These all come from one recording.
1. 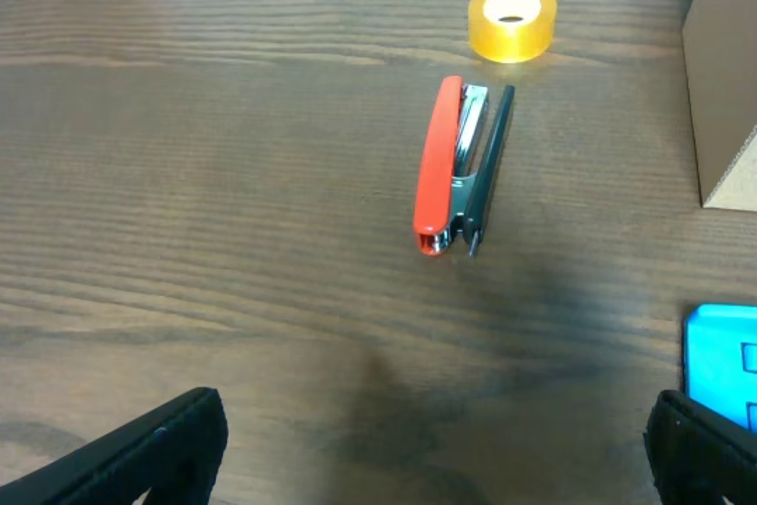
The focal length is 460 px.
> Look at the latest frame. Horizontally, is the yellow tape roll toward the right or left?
right
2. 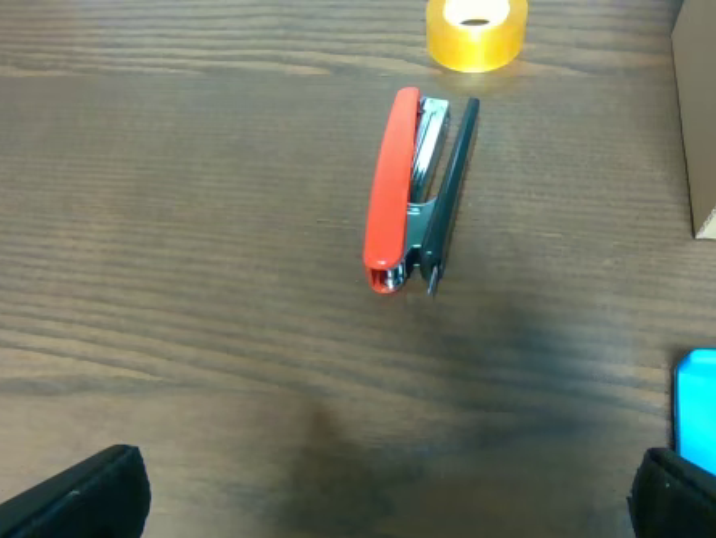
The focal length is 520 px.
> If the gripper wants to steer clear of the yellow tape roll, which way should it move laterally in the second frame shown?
left
